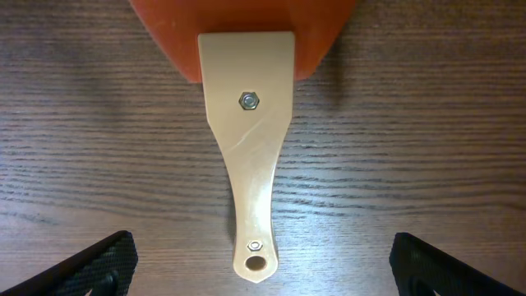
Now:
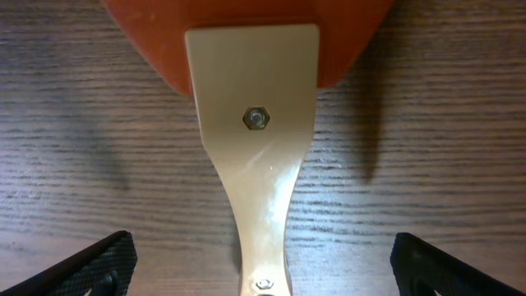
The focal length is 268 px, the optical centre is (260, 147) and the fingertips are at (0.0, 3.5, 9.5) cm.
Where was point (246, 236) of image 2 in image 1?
[240, 202]
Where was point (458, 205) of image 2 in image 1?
[413, 180]
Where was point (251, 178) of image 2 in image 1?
[244, 151]
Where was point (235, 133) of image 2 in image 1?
[232, 112]
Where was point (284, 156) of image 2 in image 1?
[270, 132]
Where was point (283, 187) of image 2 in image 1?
[270, 159]
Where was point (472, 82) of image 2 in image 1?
[414, 78]
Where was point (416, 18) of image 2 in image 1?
[368, 29]
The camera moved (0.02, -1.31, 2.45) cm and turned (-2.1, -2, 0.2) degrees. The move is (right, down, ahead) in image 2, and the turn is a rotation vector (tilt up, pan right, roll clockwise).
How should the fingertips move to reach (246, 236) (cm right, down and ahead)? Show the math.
Same point in image 1: (240, 202)
Lens distortion: small
Without the rotation = (240, 202) rotated by (2.1, 2, -0.2) degrees = (250, 192)
Disparity in y = 192 - 236 = -44 px
Pixels from centre = 192 - 147 = 45 px
Depth = (focal length × move down - pixels from centre × move ahead) / disparity = (268 × (-1.31) - 45 × 2.45) / (-44) = (-351.08 - 110.25) / (-44) = -461.33 / (-44) = 10.5 cm
Right of the camera = (x - centre x) × depth / focal length = (246 - 260) × 10.5 / 268 = -0.5 cm
Down from the camera = (y - centre y) × depth / focal length = (236 - 147) × 10.5 / 268 = 3.5 cm
From the fingertips = (right, down, depth) - fingertips = (-0.5, 3.5, 10.5) - (0.0, 3.5, 9.5) = (-0.5, 0.0, 1.0) cm
Would closing now pinch that exact spot? maybe
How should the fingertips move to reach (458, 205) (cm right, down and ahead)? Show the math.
Same point in image 1: (413, 180)
Lens distortion: small
Without the rotation = (413, 180) rotated by (2.1, 2, -0.2) degrees = (425, 170)
Disparity in y = 170 - 205 = -35 px
Pixels from centre = 170 - 147 = 23 px
Depth = (focal length × move down - pixels from centre × move ahead) / disparity = (268 × (-1.31) - 23 × 2.45) / (-35) = (-351.08 - 56.35) / (-35) = -407.43 / (-35) = 11.6 cm
Right of the camera ≈ 8.7 cm
Down from the camera ≈ 2.6 cm
From the fingertips = (right, down, depth) - fingertips = (8.7, 2.6, 11.6) - (0.0, 3.5, 9.5) = (8.7, -0.9, 2.1) cm
Would closing now pinch that exact spot? no
